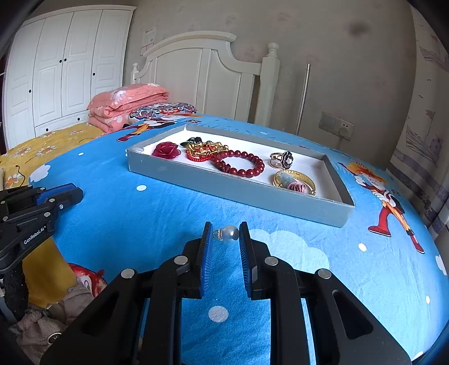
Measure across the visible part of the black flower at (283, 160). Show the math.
True size ≈ 3.9 cm
Edges: (269, 160), (293, 160)
Size in the image = 293 - 269 = 24 px
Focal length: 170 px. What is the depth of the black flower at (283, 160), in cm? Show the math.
Distance from the camera = focal length · true size / size in the image = 170 · 3.9 / 24 = 27.6 cm
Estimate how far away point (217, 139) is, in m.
0.330
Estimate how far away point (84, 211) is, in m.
0.143
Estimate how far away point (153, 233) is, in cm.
14.0
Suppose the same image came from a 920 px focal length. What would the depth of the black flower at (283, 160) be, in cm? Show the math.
Distance from the camera = focal length · true size / size in the image = 920 · 3.9 / 24 = 149.5 cm
